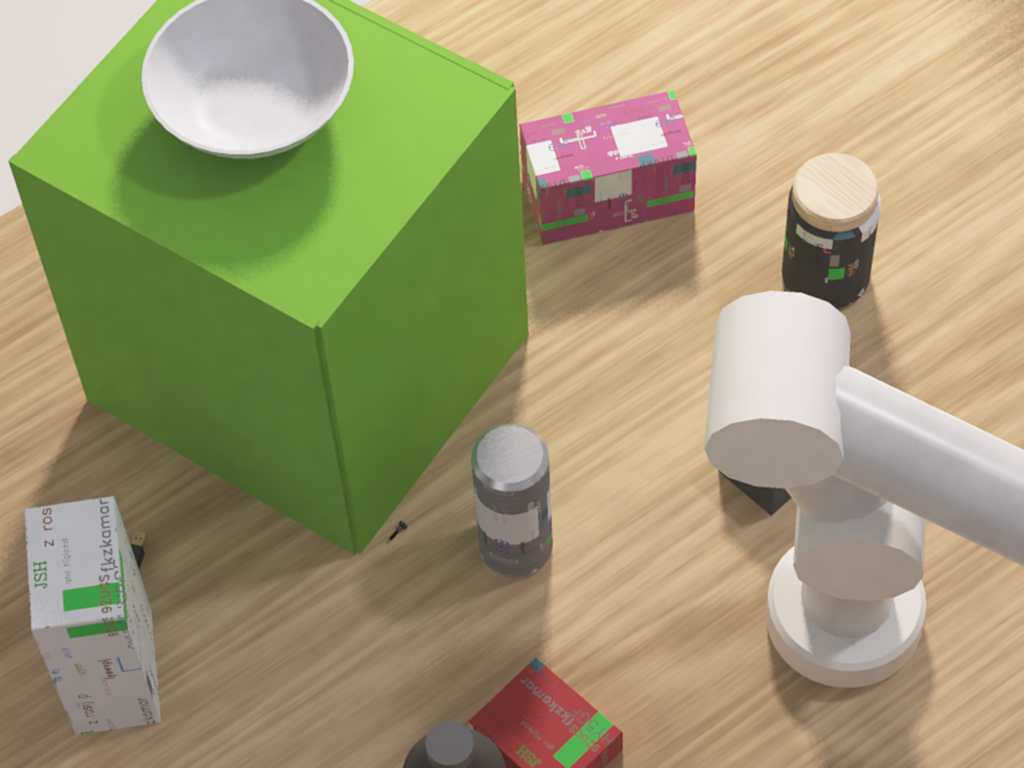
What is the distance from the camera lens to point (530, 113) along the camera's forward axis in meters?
2.114

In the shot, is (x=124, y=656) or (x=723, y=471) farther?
(x=124, y=656)

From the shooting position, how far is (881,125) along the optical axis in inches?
82.50

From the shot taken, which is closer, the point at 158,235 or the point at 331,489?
the point at 158,235

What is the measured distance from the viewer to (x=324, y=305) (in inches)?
65.45

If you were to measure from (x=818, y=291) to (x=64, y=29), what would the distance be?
5.092 ft

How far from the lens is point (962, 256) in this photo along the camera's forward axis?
6.652ft

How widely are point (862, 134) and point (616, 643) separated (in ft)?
1.596

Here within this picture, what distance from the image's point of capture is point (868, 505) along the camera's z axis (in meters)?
1.680

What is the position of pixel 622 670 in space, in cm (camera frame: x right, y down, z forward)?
(7.7, 20.1, 185.5)

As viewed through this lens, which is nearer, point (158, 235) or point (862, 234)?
point (158, 235)

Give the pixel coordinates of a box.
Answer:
(92, 615)

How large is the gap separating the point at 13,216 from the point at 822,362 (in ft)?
2.514

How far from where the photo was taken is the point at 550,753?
179.1cm

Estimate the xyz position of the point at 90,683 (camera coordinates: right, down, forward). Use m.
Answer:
(-0.283, 0.201, 1.779)

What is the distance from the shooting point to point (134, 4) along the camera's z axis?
3287 mm

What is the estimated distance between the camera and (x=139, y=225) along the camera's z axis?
1699 millimetres

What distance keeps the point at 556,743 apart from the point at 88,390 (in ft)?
1.490
